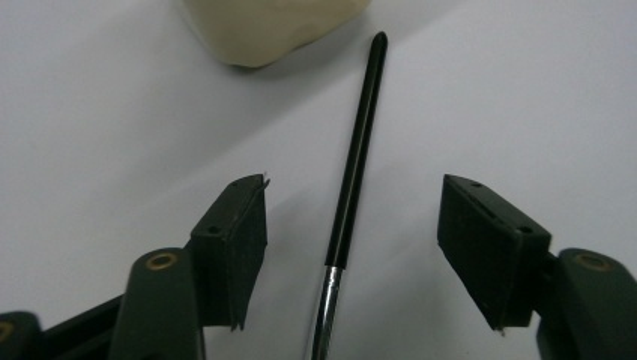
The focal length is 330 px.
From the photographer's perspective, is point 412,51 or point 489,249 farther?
point 412,51

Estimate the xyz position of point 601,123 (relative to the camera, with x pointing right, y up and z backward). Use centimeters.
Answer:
(11.5, 2.3, -13.1)

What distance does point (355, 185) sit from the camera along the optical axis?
12.1 cm

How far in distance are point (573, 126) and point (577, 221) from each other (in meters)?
0.040

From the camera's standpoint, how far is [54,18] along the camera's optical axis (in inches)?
6.05

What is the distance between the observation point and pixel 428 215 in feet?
0.396

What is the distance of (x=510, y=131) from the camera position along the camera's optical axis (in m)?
0.131

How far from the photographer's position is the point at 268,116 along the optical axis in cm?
13.5

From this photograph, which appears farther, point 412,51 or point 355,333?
point 412,51

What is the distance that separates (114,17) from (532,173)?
0.645 ft

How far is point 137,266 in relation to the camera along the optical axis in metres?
0.062

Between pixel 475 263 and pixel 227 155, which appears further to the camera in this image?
pixel 227 155

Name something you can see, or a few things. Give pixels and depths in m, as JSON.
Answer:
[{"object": "pen", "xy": [353, 150], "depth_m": 0.126}, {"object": "cup", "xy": [272, 24], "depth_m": 0.119}]

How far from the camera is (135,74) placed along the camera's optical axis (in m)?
0.143

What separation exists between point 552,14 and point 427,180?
10.4cm

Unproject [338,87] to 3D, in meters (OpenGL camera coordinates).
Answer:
(0.008, 0.040, -0.139)

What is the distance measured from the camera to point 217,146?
0.131m

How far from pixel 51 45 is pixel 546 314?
20.8 cm
